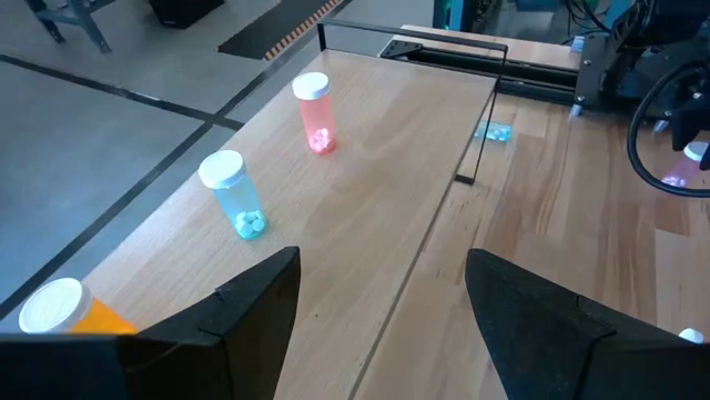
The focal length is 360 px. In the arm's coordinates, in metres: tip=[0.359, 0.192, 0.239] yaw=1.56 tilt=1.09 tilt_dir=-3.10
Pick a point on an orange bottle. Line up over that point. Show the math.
Orange bottle: at (62, 310)
Going straight down, the gripper lands at: (397, 374)
Gap right in the image ≈ -0.147 m
Gap up in the image ≈ 0.011 m
Image right, in the arm's axes = (cos(yaw), sin(yaw)) = (cos(1.56), sin(1.56)) = (0.011, 1.000)
Image up, in the arm's axes = (-sin(yaw), cos(yaw)) = (-1.000, 0.011)
Move = gap right * image right + gap up * image up = -0.147 * (0.011, 1.000) + 0.011 * (-1.000, 0.011) = (-0.013, -0.147) m
Target = tip + move = (0.359, 0.192) + (-0.013, -0.147) = (0.346, 0.045) m
Distance to move = sqrt((-0.013)^2 + (-0.147)^2) = 0.148 m
Lined up before moving (within 0.02 m)? 0.148 >= 0.02, so no
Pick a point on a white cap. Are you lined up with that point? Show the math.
White cap: at (312, 83)
Going straight down, the gripper lands at: (397, 374)
Gap right in the image ≈ -0.047 m
Gap up in the image ≈ 0.182 m
Image right, in the arm's axes = (cos(yaw), sin(yaw)) = (cos(1.56), sin(1.56)) = (0.011, 1.000)
Image up, in the arm's axes = (-sin(yaw), cos(yaw)) = (-1.000, 0.011)
Move = gap right * image right + gap up * image up = -0.047 * (0.011, 1.000) + 0.182 * (-1.000, 0.011) = (-0.183, -0.045) m
Target = tip + move = (0.359, 0.192) + (-0.183, -0.045) = (0.176, 0.147) m
Distance to move = sqrt((-0.183)^2 + (-0.045)^2) = 0.188 m
Lined up (within 0.02 m)? 0.188 >= 0.02, so no
